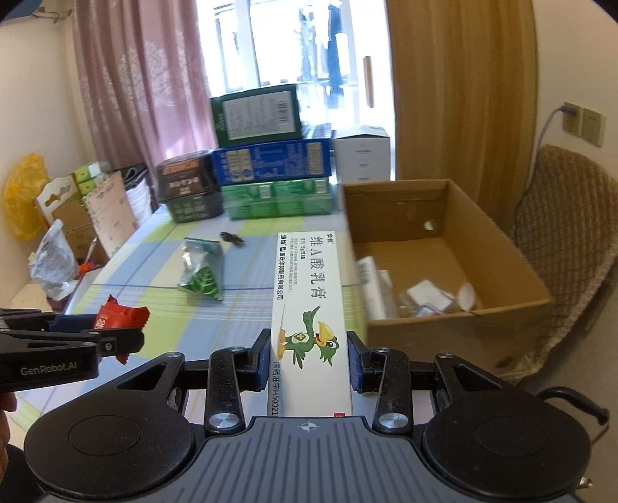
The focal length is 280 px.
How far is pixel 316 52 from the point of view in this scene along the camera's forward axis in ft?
5.451

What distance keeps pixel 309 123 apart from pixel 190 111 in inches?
46.07

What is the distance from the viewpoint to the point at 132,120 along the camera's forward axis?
1.386 metres

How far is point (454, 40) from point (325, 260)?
0.822m

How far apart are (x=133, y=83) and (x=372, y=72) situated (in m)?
1.390

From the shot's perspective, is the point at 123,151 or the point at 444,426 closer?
the point at 444,426

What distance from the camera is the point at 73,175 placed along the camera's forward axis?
119.3 cm

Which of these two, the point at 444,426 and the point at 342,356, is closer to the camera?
the point at 444,426

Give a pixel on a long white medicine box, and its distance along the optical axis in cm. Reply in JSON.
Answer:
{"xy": [306, 309], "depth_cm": 13.9}

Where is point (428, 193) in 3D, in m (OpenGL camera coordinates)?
(0.224, 0.142, -0.499)

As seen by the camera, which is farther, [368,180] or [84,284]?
[84,284]

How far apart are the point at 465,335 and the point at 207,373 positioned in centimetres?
24.9

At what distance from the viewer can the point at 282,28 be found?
1457mm

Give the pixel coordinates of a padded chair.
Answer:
(568,240)

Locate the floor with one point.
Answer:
(23, 300)

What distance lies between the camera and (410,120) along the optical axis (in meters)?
0.699

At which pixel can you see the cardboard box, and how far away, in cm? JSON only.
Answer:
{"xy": [436, 329], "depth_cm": 24.4}

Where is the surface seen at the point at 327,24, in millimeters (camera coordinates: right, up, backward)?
(131, 1766, -1539)

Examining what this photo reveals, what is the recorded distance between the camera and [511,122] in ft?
2.130

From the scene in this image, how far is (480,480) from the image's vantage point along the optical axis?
0.114 ft

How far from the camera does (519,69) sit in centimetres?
53.5
